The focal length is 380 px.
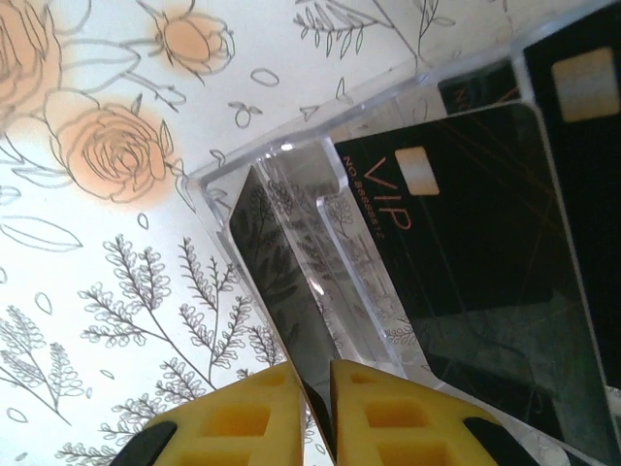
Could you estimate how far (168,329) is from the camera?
0.401 ft

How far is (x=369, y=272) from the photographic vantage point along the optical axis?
12.4 cm

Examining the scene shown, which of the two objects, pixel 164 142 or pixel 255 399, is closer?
pixel 255 399

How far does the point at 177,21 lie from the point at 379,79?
6.4 cm

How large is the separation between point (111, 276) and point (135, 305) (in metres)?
0.012

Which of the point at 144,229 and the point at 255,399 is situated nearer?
the point at 255,399

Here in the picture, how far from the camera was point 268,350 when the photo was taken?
134mm

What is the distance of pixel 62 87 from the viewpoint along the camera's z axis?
0.100 metres

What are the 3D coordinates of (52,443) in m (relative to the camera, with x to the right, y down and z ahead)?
(-0.083, 0.067, 0.119)

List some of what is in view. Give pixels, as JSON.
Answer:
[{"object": "clear tray", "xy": [354, 292]}, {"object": "black card", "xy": [475, 252]}]

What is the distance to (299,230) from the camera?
0.405ft

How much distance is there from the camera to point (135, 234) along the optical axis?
0.113 meters

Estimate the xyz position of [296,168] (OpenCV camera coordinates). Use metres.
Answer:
(-0.005, -0.020, 0.119)

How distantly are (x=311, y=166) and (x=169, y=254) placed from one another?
0.052 metres

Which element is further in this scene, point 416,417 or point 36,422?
point 36,422

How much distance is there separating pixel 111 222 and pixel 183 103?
4.1 cm

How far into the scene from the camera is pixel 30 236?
10.5 cm

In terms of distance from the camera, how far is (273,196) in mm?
120
